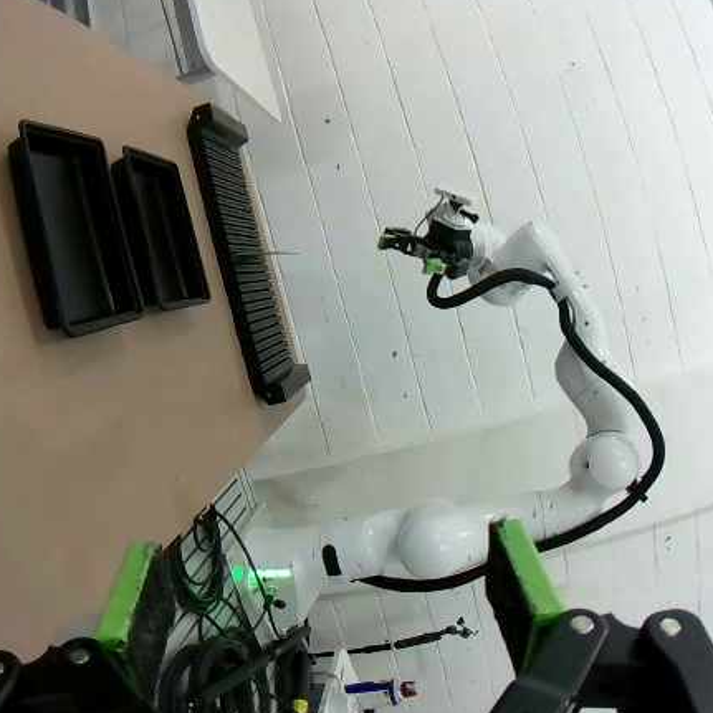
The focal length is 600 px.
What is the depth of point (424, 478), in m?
2.069
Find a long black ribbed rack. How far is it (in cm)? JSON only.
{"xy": [217, 134], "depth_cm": 90.7}
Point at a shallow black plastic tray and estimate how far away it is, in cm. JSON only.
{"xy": [66, 200], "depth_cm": 51.3}
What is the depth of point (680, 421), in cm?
186.3
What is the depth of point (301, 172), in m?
2.058
